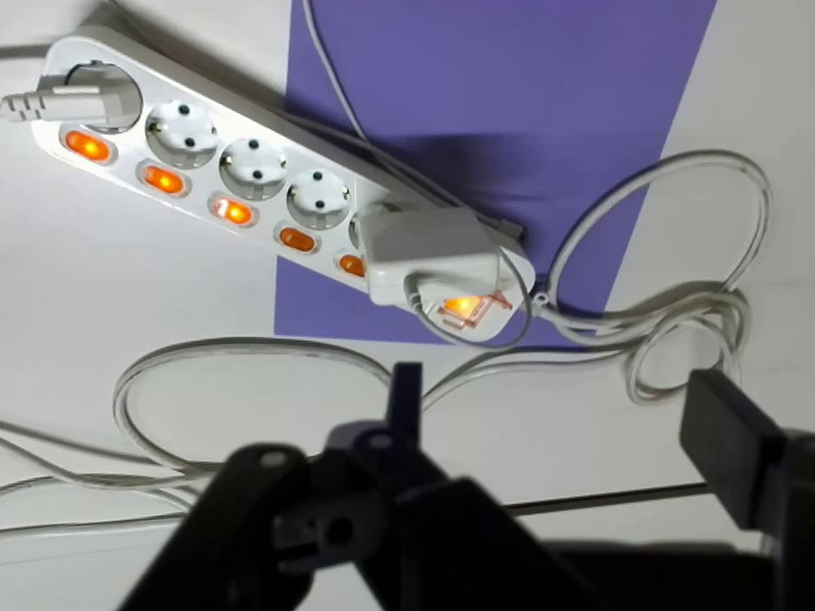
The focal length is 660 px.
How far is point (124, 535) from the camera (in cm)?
58.4
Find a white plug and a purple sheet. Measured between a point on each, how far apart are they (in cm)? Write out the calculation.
White plug: pixel (429, 245), depth ≈ 36.9 cm
Purple sheet: pixel (517, 95), depth ≈ 42.7 cm
Difference in the image plane ≈ 11.9 cm
Depth difference = 42.7 - 36.9 = 5.8 cm
Distance = √(difference in the image plane² + depth difference²) = √(11.9² + 5.8²) = 13.2 cm
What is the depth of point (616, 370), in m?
0.574
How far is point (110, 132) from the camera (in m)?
0.365
